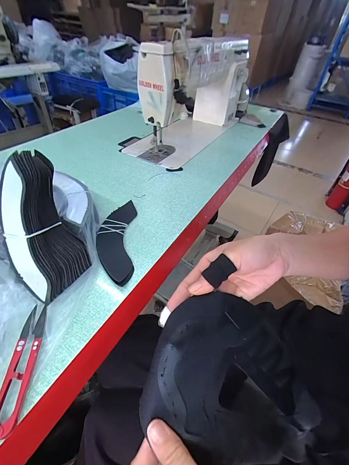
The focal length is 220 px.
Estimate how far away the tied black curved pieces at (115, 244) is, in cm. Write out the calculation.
Edges: (125, 203), (121, 287)
True size ≈ 13.6 cm
Apparent size = √((125 - 121)² + (287 - 203)²) = 84 px
Distance from the camera = focal length · true size / apparent size = 220 · 13.6 / 84 = 35.6 cm
